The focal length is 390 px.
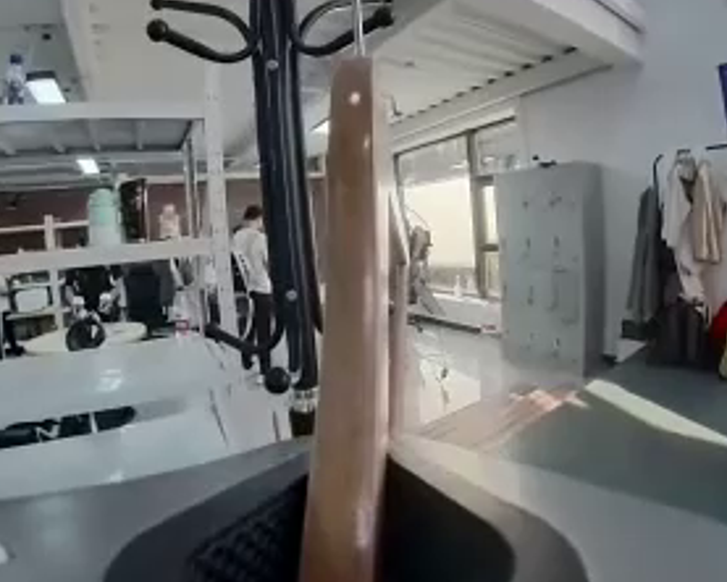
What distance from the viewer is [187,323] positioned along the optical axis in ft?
5.200

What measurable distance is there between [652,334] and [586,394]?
108.8cm

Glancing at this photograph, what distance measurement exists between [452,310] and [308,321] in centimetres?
451.9

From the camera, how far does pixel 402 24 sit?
6.871 feet

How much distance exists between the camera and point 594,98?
2.832m

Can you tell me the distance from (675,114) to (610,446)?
8.156ft

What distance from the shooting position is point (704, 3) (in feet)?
6.153

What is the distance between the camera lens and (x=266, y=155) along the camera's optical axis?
392 millimetres

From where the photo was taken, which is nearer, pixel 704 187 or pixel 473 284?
pixel 704 187

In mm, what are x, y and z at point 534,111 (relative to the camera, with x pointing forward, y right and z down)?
(3318, 1622, -1677)

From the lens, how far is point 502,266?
136.76 inches

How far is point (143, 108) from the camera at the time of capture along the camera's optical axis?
997mm

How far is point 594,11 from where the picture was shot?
200.3 centimetres

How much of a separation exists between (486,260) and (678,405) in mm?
2713

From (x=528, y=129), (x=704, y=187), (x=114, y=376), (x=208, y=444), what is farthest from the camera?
(x=528, y=129)

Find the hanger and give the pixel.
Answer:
[337,420]

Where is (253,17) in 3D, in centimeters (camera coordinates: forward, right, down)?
(35.4, -12.0, -28.9)

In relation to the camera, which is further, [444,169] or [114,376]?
[444,169]
